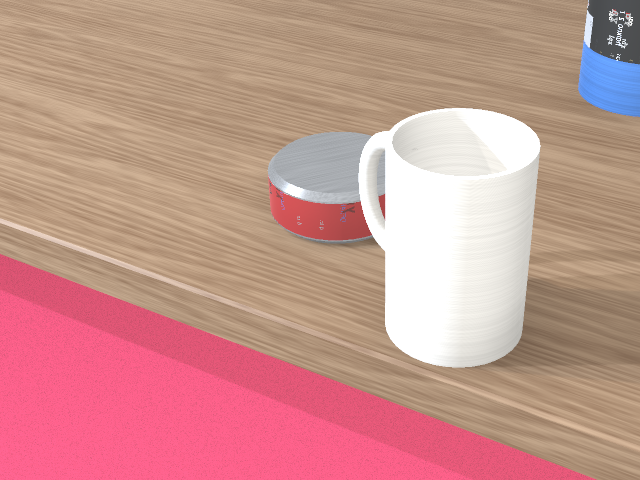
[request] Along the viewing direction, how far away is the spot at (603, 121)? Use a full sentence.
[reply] Looking through the camera, the spot at (603, 121) is about 0.71 metres away.
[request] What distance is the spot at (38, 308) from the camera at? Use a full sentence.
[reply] The estimated depth of the spot at (38, 308) from the camera is 1.96 metres.
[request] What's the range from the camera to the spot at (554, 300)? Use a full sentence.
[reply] The spot at (554, 300) is at a depth of 0.54 metres.
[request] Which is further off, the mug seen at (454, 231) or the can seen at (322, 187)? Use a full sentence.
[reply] Comparing the can seen at (322, 187) and the mug seen at (454, 231), the more distant object is the can.
